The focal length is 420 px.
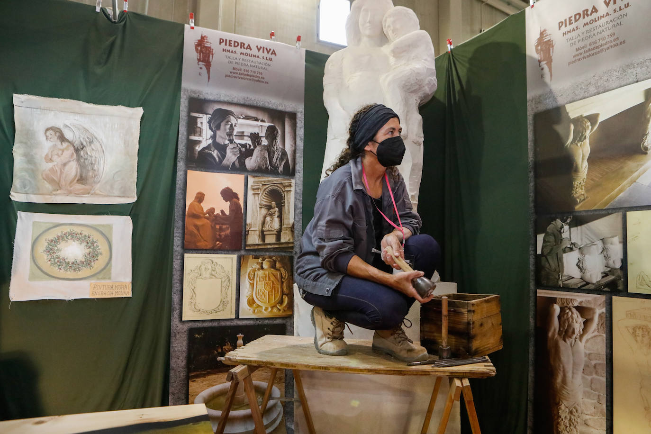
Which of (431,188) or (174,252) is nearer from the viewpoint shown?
(174,252)

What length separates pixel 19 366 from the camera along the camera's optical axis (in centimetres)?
277

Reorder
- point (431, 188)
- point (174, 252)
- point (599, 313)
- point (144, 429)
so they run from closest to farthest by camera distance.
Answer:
1. point (144, 429)
2. point (599, 313)
3. point (174, 252)
4. point (431, 188)

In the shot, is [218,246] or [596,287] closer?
[596,287]

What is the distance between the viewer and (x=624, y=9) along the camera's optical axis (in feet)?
8.30

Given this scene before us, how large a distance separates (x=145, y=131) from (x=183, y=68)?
57cm

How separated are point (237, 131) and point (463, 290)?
227 centimetres

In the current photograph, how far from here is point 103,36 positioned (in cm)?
309

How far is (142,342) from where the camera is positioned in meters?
3.07

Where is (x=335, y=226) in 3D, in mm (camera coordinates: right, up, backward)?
(47, -47, -2051)

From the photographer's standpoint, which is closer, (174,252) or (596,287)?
(596,287)

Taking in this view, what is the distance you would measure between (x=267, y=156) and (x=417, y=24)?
63.5 inches

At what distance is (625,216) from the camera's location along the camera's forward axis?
2498 millimetres

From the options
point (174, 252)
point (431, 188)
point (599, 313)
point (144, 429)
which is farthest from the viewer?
point (431, 188)

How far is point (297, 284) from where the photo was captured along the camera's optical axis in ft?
7.27

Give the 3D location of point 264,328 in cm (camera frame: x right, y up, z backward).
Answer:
(-49, -90, -342)

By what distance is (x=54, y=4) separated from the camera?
2947 millimetres

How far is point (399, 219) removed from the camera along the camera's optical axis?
7.20ft

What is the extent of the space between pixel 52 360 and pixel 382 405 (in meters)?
2.20

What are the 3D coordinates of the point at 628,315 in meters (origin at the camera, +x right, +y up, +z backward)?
(1.75, -0.57, -2.45)

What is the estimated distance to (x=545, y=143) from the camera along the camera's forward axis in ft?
9.72

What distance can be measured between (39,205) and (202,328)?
141 centimetres

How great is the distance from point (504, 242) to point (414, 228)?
51.0 inches
